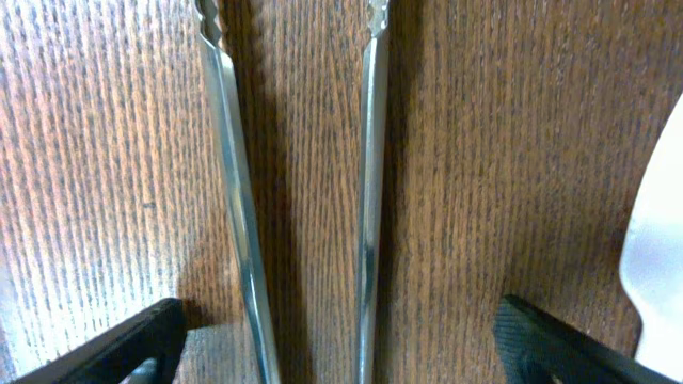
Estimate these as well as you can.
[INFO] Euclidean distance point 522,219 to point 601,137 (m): 0.03
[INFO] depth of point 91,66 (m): 0.08
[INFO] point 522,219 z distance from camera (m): 0.09
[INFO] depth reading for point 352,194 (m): 0.09
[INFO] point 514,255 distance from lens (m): 0.09
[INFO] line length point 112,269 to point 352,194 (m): 0.07
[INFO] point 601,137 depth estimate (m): 0.09
